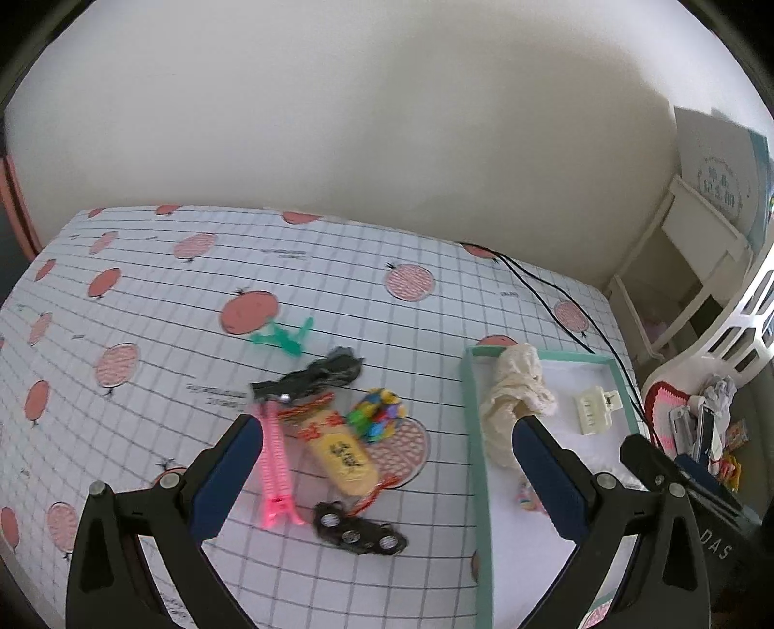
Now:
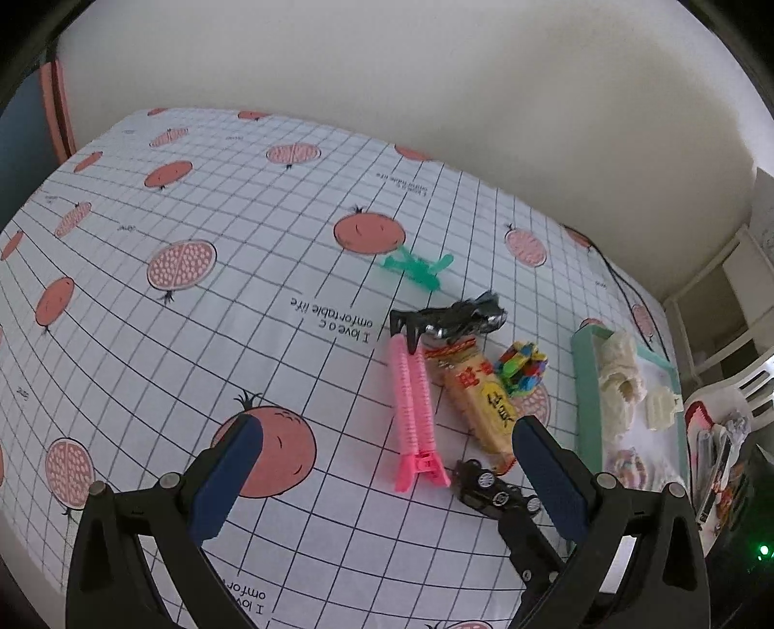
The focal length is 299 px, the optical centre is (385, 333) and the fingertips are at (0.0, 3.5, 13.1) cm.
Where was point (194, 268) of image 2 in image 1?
[125, 367]
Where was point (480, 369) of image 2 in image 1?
[325, 423]
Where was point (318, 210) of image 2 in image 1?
[209, 300]
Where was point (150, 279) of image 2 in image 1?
[97, 380]
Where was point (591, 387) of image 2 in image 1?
[474, 416]
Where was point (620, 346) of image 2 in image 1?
[512, 363]
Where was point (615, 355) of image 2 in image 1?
[505, 375]
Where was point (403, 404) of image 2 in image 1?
[262, 459]
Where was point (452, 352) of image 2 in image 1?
[306, 410]
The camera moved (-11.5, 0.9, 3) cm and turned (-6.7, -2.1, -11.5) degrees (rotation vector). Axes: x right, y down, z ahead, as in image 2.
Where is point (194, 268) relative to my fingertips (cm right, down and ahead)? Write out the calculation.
Match in image 1: (125, 367)
Lens distortion: too large to triangulate
Estimated depth: about 21.5 cm
Right of the camera: about -16.5 cm
Down from the camera: about -5.6 cm
Offset = (right, down, depth) - fingertips = (-16.5, -5.6, 21.5) - (0.0, 3.5, 13.1) = (-16.5, -9.1, 8.4) cm
Between the fingers? no
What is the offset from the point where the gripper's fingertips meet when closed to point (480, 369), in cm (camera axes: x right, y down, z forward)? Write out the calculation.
Match in image 1: (325, 423)
Lens distortion: small
Without the rotation = (325, 423) rotated by (6.7, 2.1, 11.5) degrees = (325, 374)
Disparity in x = 325 - 480 = -155 px
Pixels from centre = 325 - 385 = -60 px
Depth = (focal length * move right - pixels from centre * move ahead) / disparity = (299 * (-11.5) - (-60) * 3) / (-155) = (-3438.5 - (-180)) / (-155) = -3258.5 / (-155) = 21.0 cm
Right of the camera: about 6.9 cm
Down from the camera: about 2.6 cm
Offset = (right, down, depth) - fingertips = (6.9, 2.6, 21.0) - (0.0, 3.5, 13.1) = (6.9, -0.9, 7.9) cm
Between the fingers? no
